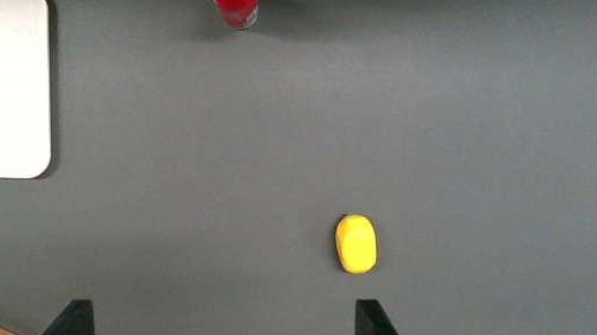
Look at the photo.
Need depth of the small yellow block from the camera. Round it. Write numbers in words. fifty-eight centimetres
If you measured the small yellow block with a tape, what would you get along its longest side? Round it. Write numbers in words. eight centimetres
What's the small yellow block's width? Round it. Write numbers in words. five centimetres
